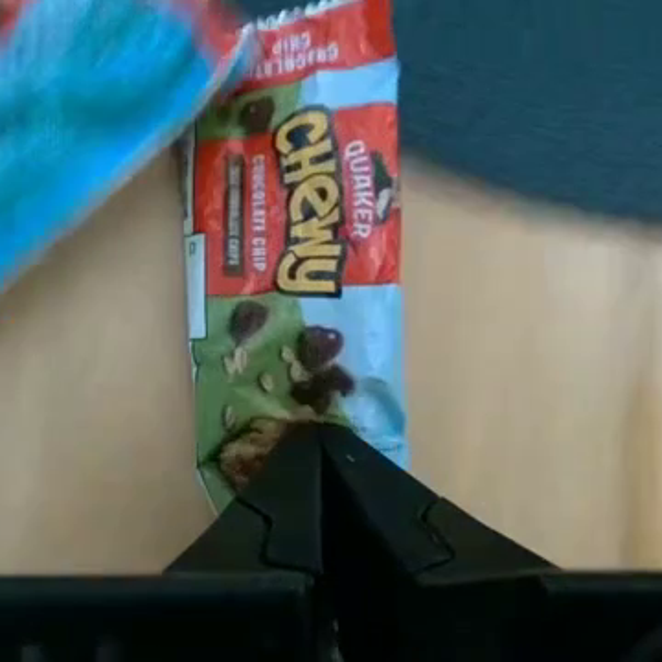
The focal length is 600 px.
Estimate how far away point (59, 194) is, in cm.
9.4
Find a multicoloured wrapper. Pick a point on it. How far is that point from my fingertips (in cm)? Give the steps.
Where the fingertips would meet: at (310, 441), depth ≈ 11.0 cm
Multicoloured wrapper: at (293, 168), depth ≈ 10.0 cm
Forward = object depth − fingertip depth = 10.0 − 11.0 = -1.0 cm
Right of the fingertips ≈ -0.4 cm
Down from the fingertips ≈ -4.8 cm
Distance = √(forward² + right² + down²) = √((-1.0)² + (-0.4)² + (-4.8)²) = 4.9 cm
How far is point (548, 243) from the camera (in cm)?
11.6
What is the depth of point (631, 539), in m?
0.113
